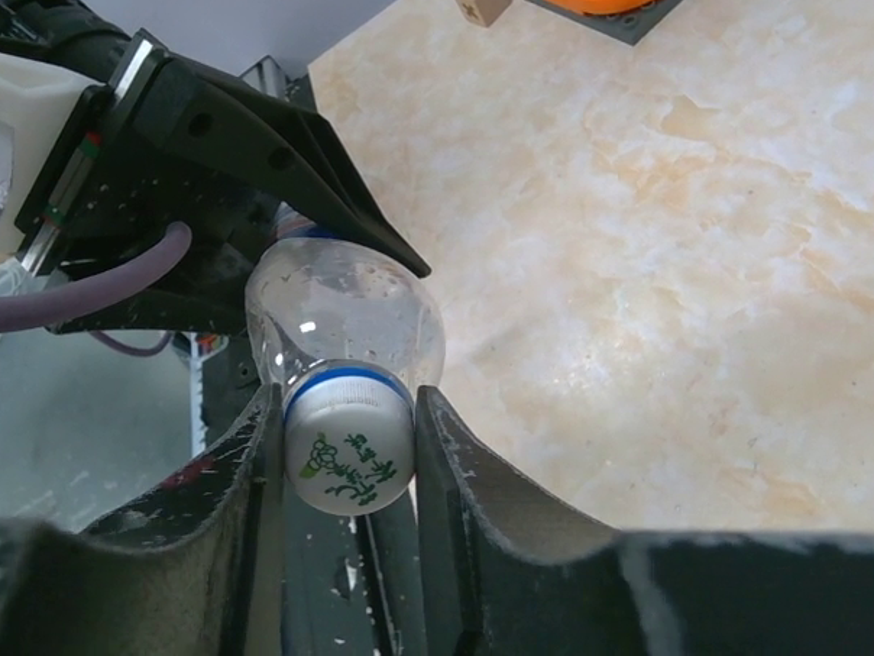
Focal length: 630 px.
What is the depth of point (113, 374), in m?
0.583
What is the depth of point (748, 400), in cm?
29.9
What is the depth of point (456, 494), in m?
0.085
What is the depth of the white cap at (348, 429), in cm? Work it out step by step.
True size ≈ 3.2 cm
Opposite edges: (348, 361), (348, 516)
Apparent size = 516 - 361 = 155 px
Depth = focal length * true size / apparent size = 630 * 3.2 / 155 = 13.0 cm
